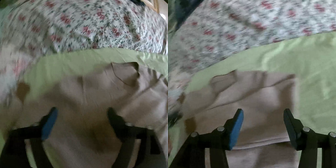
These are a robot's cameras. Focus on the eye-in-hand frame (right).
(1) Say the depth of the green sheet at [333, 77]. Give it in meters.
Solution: 0.168 meters
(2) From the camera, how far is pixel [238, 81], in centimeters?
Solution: 32.1 centimeters
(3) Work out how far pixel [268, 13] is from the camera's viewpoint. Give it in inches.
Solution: 11.4 inches
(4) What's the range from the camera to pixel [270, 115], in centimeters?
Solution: 20.9 centimeters
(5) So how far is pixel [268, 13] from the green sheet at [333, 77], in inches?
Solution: 12.4 inches
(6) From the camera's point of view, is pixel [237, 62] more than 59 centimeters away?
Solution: No
